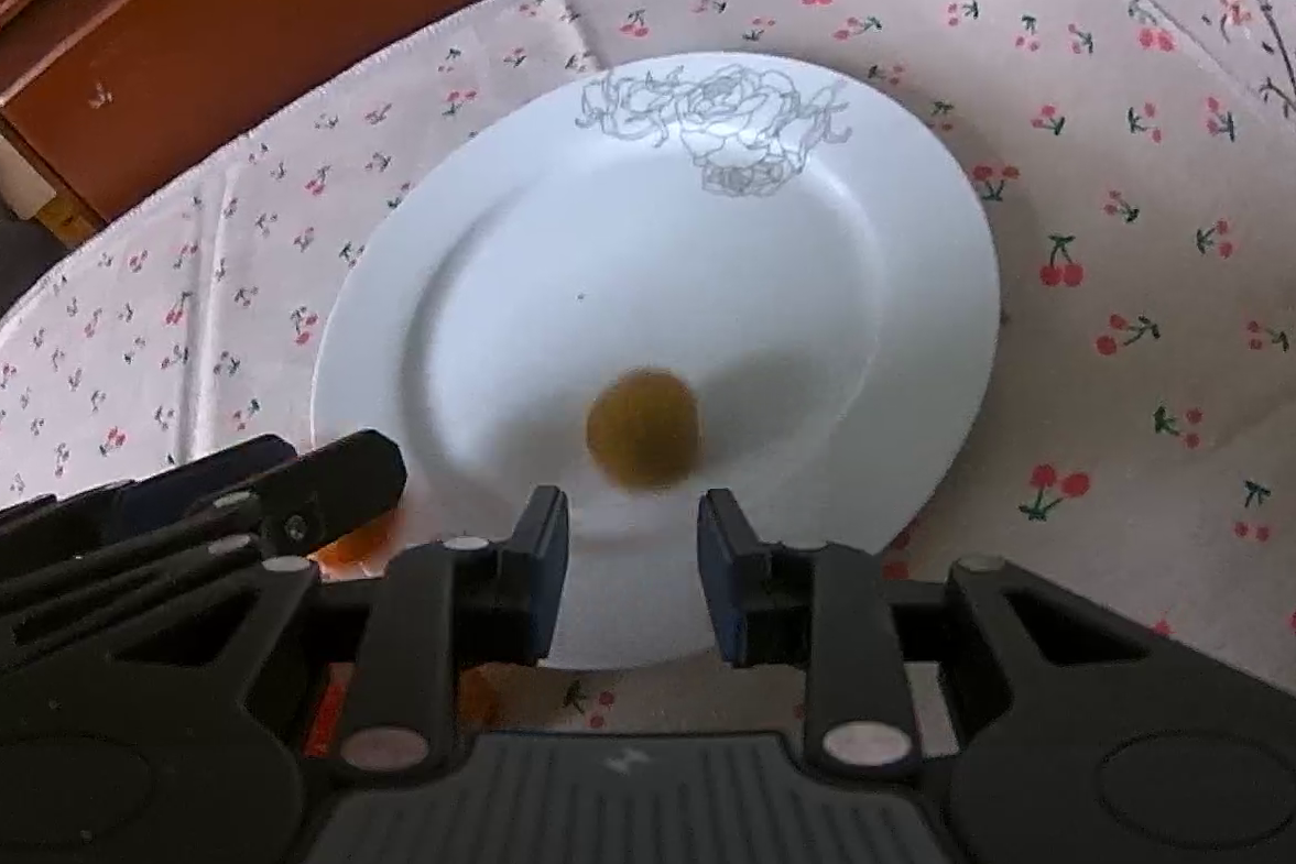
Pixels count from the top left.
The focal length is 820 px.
How wide is the brown kiwi at (644,437) from the gripper's point of view? [m] A rough figure will do.
Around 0.03 m

